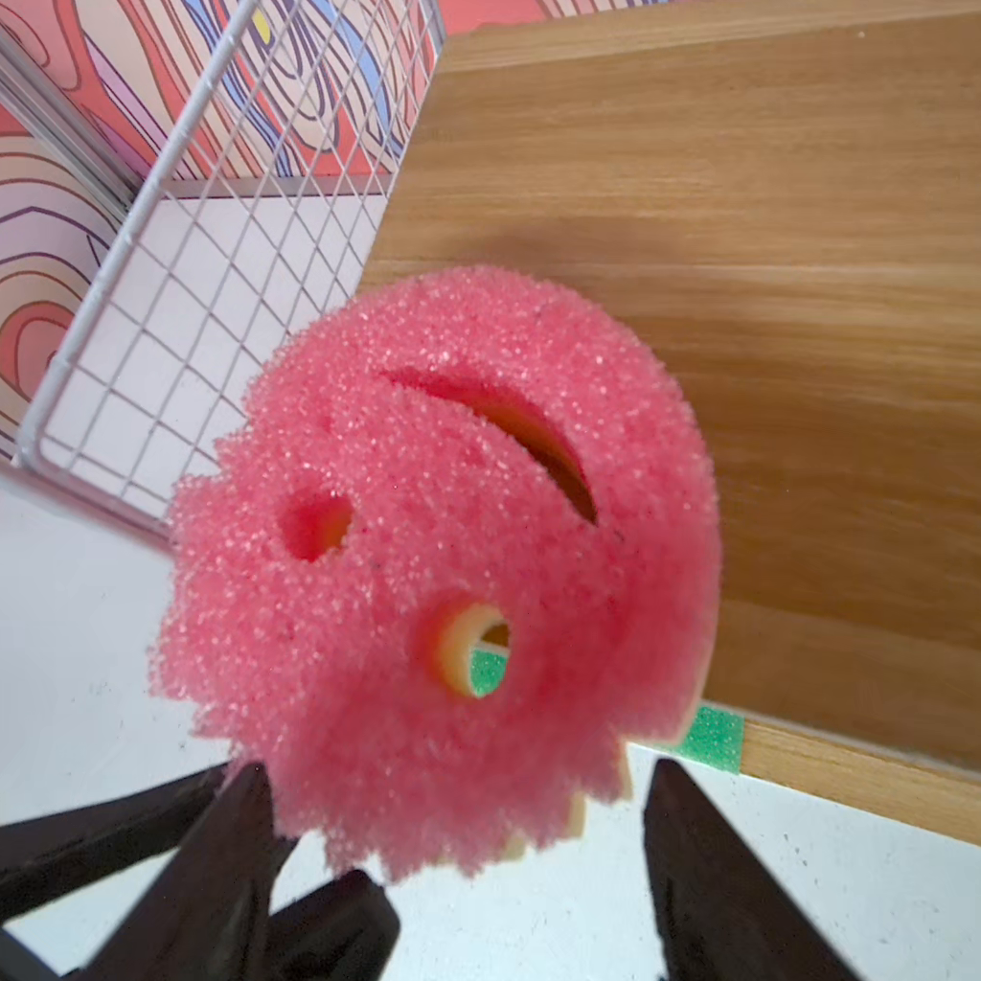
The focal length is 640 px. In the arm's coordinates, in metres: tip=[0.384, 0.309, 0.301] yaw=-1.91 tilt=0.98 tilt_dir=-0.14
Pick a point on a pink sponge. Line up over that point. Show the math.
Pink sponge: at (468, 470)
Where the gripper would land: (461, 795)
Error right in the picture ≈ 0.002 m
Error up in the picture ≈ 0.048 m
Picture right, in the arm's axes = (cos(yaw), sin(yaw)) = (cos(-1.91), sin(-1.91)) = (-0.333, -0.943)
Picture up, in the arm's axes = (-sin(yaw), cos(yaw)) = (0.943, -0.333)
Move = error right × picture right + error up × picture up = 0.002 × (-0.333, -0.943) + 0.048 × (0.943, -0.333) = (0.045, -0.018) m
New position = tip + move = (0.384, 0.309) + (0.045, -0.018) = (0.429, 0.291) m
Length of the move = √(0.045² + (-0.018)²) = 0.048 m
Lined up before the move (within 0.02 m)? 0.048 ≥ 0.02, so no
